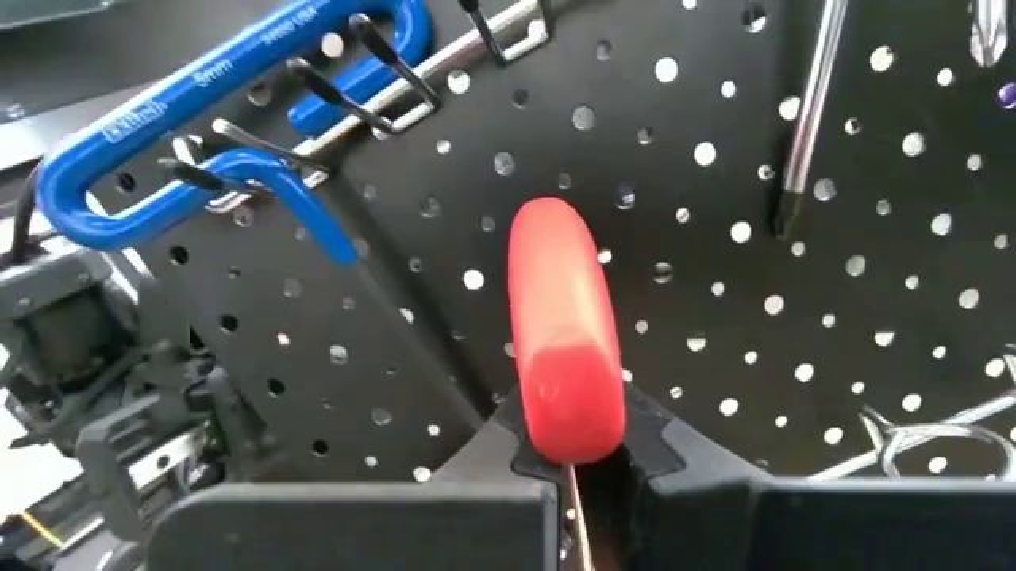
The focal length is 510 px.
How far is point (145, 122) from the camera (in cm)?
12.3
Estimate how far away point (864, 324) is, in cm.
15.7
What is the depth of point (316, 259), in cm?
15.8
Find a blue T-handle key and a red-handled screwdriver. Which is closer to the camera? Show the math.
Blue T-handle key: pixel (197, 84), depth ~ 12.5 cm
Red-handled screwdriver: pixel (565, 343), depth ~ 6.6 cm
Compare the depths: 6.6 < 12.5
Closer: red-handled screwdriver
